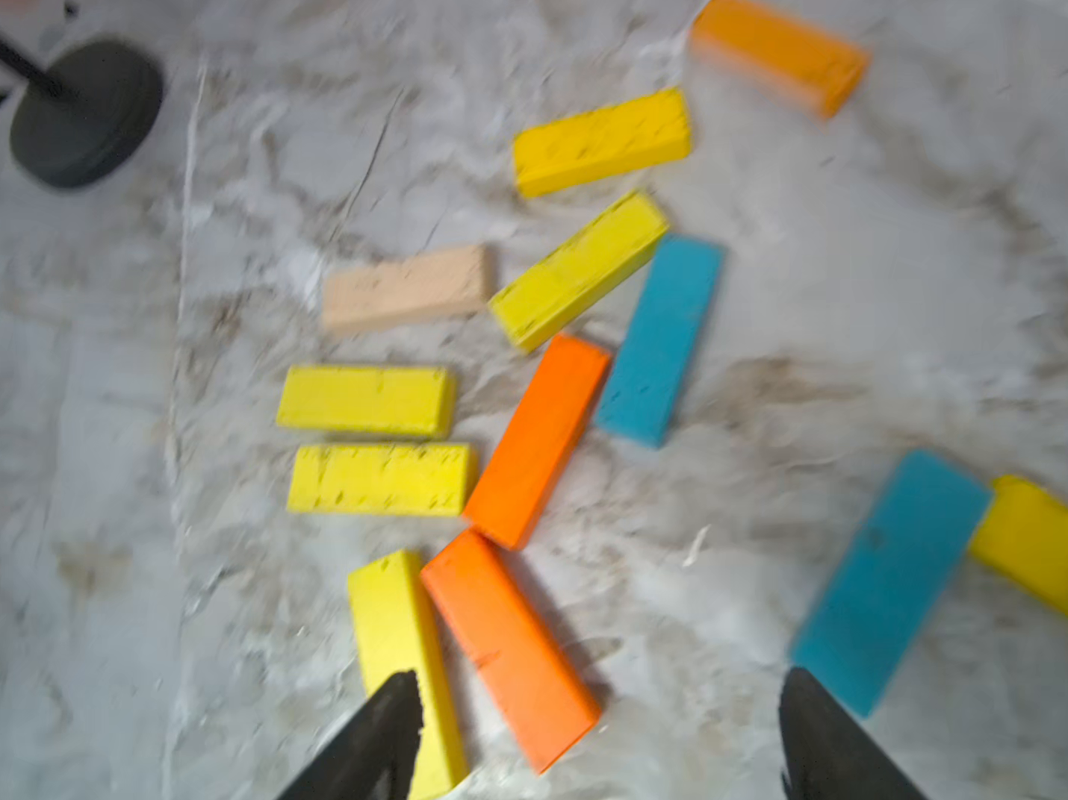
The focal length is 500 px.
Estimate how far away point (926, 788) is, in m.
0.17
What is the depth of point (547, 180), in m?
0.26
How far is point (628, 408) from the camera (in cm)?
21.7
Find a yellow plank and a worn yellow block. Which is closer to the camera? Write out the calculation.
Yellow plank: pixel (384, 480), depth ≈ 23.0 cm
Worn yellow block: pixel (623, 138), depth ≈ 25.4 cm
Depths: 23.0 < 25.4
Closer: yellow plank
